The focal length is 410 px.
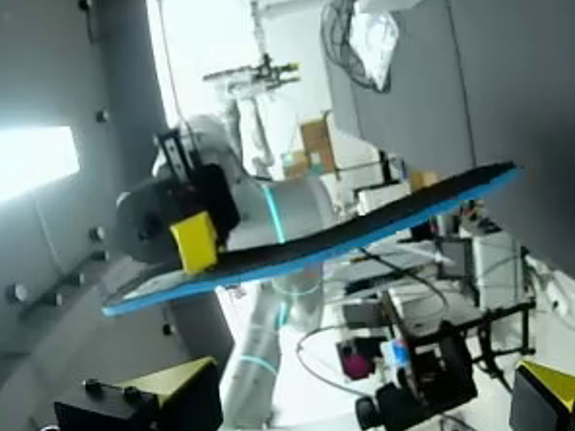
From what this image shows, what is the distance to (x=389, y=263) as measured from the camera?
2.24 m

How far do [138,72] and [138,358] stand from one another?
3.20m

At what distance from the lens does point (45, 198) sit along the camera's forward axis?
313.1cm

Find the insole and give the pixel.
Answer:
[329, 241]

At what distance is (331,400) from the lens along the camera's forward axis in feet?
16.75

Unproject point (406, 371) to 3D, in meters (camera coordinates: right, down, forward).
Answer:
(0.605, 0.828, 1.991)

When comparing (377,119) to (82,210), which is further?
(82,210)

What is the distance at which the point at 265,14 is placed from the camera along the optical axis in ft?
12.55

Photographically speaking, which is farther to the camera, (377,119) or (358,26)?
(377,119)

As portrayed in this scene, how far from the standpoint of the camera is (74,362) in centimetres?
297.1

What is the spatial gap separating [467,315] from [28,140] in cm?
290.1

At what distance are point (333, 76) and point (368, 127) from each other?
0.87 meters

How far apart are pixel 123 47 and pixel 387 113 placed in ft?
14.29

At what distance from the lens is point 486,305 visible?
1.93 metres

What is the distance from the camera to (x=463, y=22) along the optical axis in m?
0.51

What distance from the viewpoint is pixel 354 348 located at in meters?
4.53

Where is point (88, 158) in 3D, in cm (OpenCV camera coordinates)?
(-214.8, -60.0, 400.9)

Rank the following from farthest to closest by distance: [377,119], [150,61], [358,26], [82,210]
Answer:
[150,61], [82,210], [377,119], [358,26]
